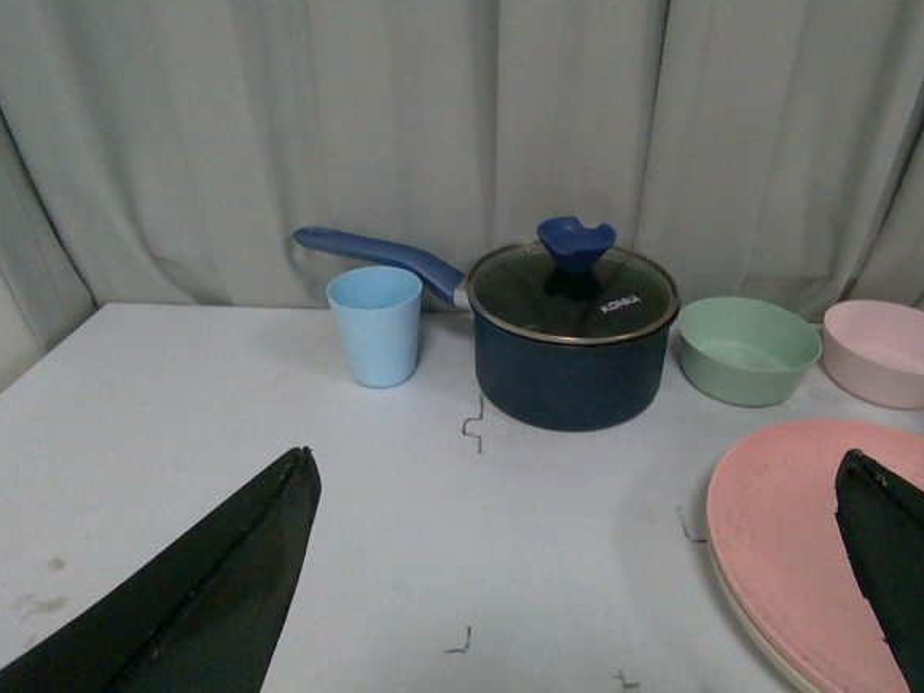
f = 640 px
how far left-right is the blue cup relative to the hand
Use cm. Answer in JSON. Use signs: + is right.
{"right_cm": -10.7}

what move, relative to the hand itself, reaches the pink plate @ <790, 620>
Use cm. Answer in JSON. Use signs: + is right and down and forward.
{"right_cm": 14.8, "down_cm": 24.8, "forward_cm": 14.0}

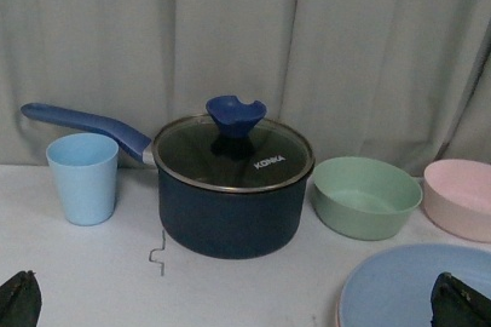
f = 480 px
how far left-right is the blue cup relative to the hand
Use cm. Answer in JSON. Count right as positive.
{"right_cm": -11.3}

what move, relative to the hand itself, reaches the light blue plate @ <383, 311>
Use cm. Answer in JSON. Count right and down and forward as positive.
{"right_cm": 17.0, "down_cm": 24.6, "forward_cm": 22.7}

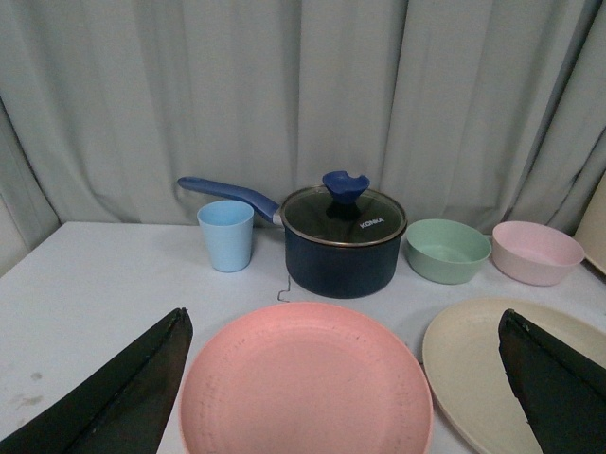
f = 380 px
how far left-right is the pink plate @ <297, 377> relative to the hand
Use cm. Answer in JSON. Count right as positive.
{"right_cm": -1.4}

what move, relative to the hand itself, reaches the cream-beige plate @ <461, 358>
Use cm. Answer in JSON. Use signs: + is right and down and forward.
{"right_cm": 16.3, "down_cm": 25.2, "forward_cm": 20.6}

